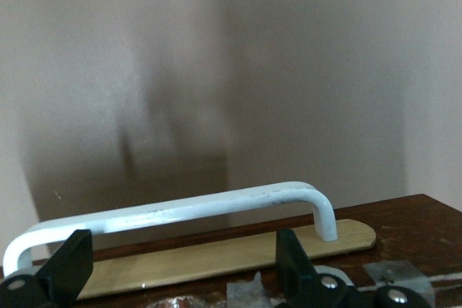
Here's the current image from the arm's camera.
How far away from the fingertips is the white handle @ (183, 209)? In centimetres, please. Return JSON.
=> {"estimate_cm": 1.8}
